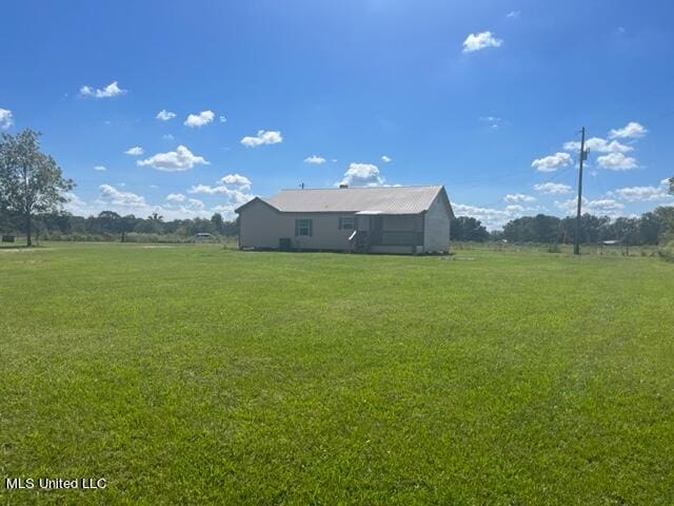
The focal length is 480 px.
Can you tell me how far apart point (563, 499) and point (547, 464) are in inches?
13.2

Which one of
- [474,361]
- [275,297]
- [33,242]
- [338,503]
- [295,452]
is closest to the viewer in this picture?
[338,503]

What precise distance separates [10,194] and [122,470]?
46.8 meters

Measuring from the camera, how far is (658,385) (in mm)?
4469

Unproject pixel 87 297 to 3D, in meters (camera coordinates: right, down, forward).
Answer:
(-4.82, 0.87, 9.20)

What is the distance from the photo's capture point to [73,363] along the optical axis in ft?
16.1

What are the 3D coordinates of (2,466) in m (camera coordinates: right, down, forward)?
(-2.05, 1.31, 2.92)

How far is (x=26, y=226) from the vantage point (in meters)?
41.1

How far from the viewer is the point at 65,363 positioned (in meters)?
4.91

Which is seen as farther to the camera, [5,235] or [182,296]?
[5,235]

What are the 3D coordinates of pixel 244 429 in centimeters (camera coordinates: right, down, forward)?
(-66, 127, 343)

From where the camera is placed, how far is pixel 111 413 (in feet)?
11.9

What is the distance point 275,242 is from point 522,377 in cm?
2749

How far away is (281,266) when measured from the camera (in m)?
17.0

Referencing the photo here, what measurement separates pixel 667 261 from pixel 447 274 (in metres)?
15.7

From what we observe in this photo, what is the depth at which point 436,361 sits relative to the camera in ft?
16.6

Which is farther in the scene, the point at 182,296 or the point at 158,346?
the point at 182,296

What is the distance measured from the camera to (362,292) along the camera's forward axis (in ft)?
33.7

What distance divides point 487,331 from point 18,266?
17.1 meters

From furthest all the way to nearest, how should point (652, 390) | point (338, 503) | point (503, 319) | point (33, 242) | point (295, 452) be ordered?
point (33, 242) → point (503, 319) → point (652, 390) → point (295, 452) → point (338, 503)

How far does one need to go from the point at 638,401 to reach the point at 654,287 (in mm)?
9594

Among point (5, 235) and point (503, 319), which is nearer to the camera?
point (503, 319)

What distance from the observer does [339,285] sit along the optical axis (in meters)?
11.5
